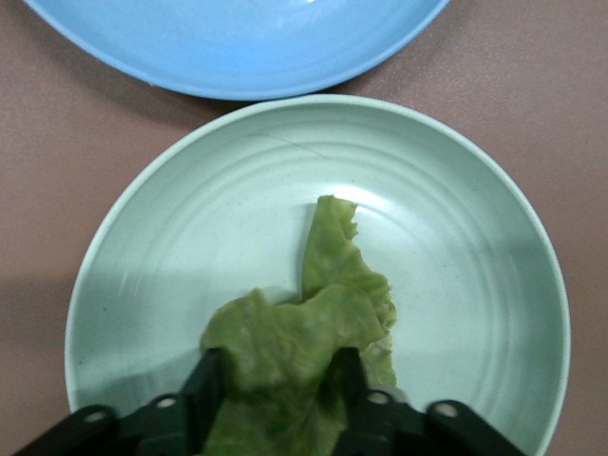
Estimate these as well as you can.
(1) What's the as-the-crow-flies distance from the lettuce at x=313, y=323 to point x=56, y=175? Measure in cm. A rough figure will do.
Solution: 12 centimetres
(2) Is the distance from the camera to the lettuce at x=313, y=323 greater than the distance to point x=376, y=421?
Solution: yep
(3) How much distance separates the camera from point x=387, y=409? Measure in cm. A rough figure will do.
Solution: 11 centimetres
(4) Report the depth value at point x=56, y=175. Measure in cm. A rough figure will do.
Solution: 15 centimetres
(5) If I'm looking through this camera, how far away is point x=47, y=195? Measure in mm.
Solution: 154 millimetres
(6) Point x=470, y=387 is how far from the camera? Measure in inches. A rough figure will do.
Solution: 6 inches
